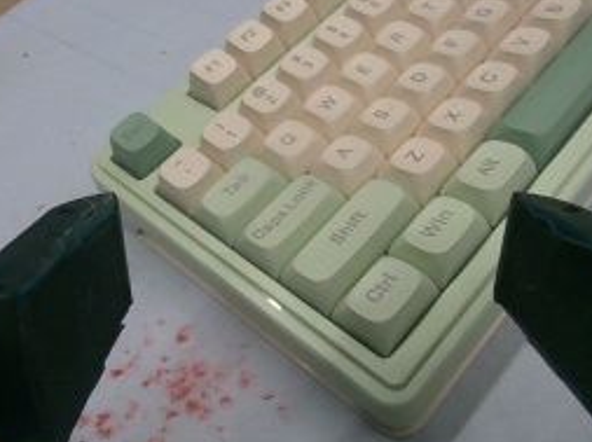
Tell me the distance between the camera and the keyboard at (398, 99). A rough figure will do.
About 162 mm

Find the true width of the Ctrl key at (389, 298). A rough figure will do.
About 17 mm

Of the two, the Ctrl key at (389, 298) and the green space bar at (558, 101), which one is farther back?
The green space bar

